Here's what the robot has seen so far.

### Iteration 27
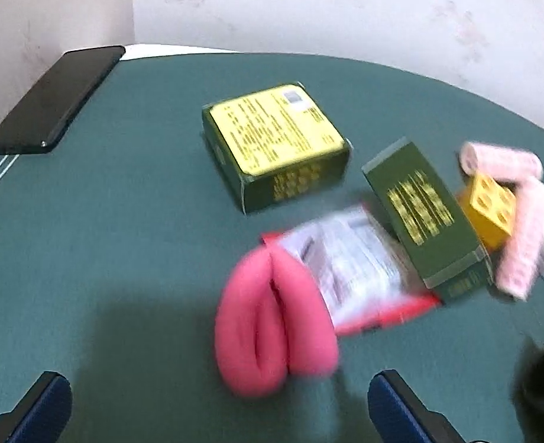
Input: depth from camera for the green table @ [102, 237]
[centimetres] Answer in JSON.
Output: {"result_cm": 21}
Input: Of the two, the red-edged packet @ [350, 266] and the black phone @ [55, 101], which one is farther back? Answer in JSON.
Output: {"result": "black phone"}
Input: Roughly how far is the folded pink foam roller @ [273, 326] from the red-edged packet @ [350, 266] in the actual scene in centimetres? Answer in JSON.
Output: {"result_cm": 5}
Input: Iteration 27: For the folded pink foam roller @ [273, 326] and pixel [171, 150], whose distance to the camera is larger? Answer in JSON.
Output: {"result": "pixel [171, 150]"}

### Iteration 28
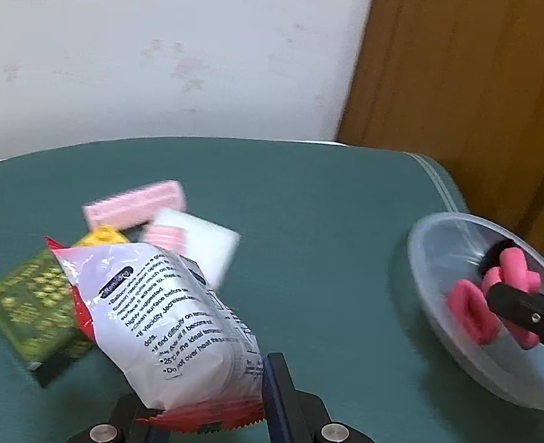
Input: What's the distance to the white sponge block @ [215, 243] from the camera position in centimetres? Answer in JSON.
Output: {"result_cm": 24}
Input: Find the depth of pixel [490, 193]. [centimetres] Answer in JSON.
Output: {"result_cm": 40}
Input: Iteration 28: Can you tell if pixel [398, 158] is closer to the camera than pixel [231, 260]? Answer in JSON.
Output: {"result": false}
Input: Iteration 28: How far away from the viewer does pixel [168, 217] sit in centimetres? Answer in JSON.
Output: {"result_cm": 24}
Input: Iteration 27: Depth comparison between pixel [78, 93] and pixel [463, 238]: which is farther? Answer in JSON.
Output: {"result": "pixel [78, 93]"}
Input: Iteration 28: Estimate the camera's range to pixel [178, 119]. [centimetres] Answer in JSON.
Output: {"result_cm": 56}
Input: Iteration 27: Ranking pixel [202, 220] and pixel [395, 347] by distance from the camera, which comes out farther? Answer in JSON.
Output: {"result": "pixel [202, 220]"}
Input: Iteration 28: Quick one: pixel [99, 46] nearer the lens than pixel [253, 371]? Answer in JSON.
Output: {"result": false}
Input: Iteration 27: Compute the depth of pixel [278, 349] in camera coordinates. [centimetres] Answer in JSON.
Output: {"result_cm": 15}
